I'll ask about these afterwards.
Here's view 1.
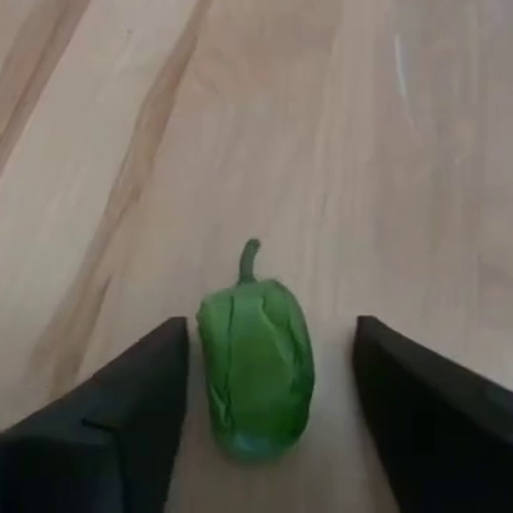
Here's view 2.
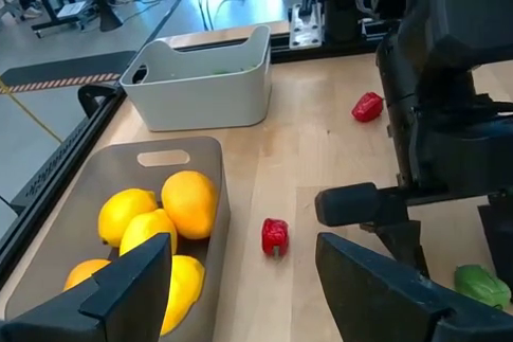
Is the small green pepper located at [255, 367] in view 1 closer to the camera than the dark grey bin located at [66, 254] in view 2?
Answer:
Yes.
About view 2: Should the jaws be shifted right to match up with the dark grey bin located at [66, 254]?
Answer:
No.
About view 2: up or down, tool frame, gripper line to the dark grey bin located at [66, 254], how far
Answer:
Down: 99 mm.
